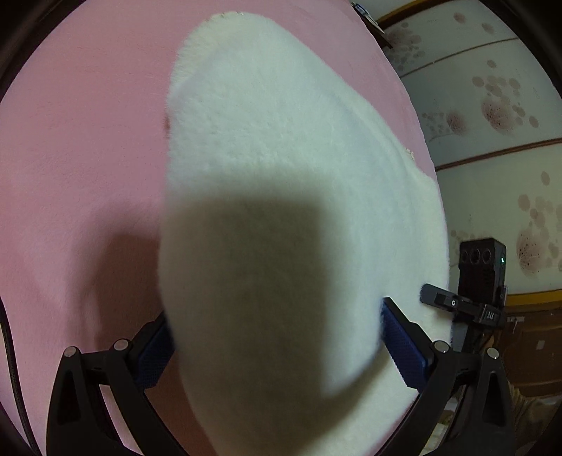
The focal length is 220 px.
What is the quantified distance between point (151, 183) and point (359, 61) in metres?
0.446

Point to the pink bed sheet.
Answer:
[81, 140]

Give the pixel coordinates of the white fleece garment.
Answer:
[281,175]

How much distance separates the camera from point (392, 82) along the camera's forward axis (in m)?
0.397

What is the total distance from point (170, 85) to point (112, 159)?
0.067 meters

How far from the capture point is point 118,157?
0.280ft

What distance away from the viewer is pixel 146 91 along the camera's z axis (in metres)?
0.095

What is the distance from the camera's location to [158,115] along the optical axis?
0.100 meters

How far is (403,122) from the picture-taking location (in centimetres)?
35.6

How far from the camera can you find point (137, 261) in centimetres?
9.2

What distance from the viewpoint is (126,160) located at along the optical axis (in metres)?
0.088

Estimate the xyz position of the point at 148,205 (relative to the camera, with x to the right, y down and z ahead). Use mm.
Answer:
(-68, -17, 96)

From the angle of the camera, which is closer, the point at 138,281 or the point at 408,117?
the point at 138,281

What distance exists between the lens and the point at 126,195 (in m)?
0.089

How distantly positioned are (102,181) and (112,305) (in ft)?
0.209

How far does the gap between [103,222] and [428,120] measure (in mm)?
1439

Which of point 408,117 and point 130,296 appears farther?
point 408,117

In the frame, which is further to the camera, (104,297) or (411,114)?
(411,114)

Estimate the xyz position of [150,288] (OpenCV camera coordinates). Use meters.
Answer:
(-0.067, 0.026, 0.095)
